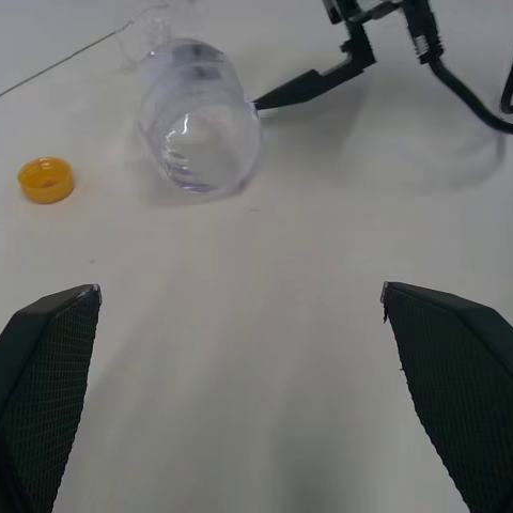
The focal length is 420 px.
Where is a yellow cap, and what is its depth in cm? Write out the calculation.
Pixel: (46, 181)
Opposite edges: (22, 188), (70, 172)
Size in the image = √((70 - 22)² + (188 - 172)²) = 51 px
Actual size ≈ 3.0 cm
Distance = focal length × actual size / size in the image = 420 × 3.0 / 51 = 24.7 cm
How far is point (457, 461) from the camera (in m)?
0.073
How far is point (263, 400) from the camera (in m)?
0.182
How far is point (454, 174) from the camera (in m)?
0.282
